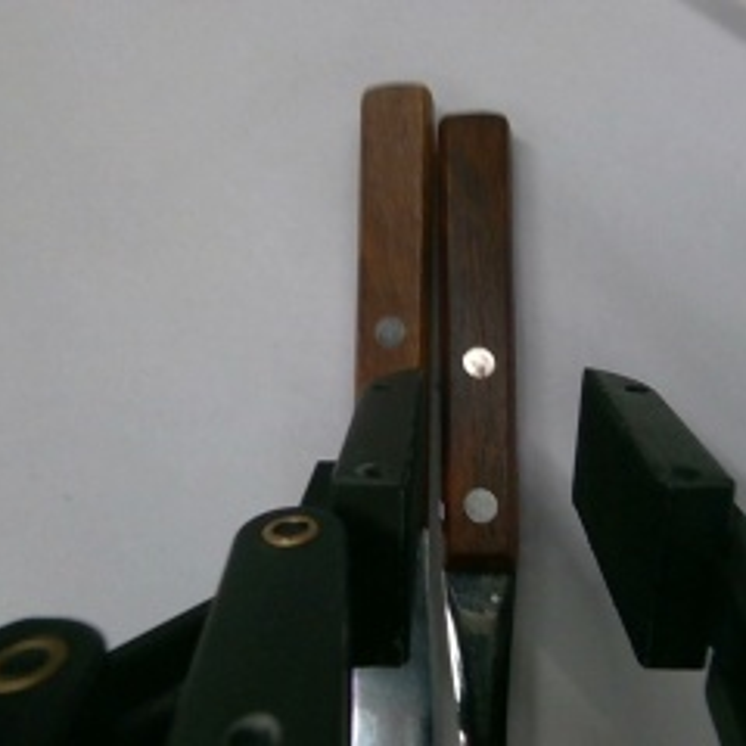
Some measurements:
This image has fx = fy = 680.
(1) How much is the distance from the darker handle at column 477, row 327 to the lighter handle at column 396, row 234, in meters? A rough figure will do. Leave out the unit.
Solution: 0.03
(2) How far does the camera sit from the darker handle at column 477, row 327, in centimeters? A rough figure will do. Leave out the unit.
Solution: 13
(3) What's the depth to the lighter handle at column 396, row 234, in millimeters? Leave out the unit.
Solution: 136
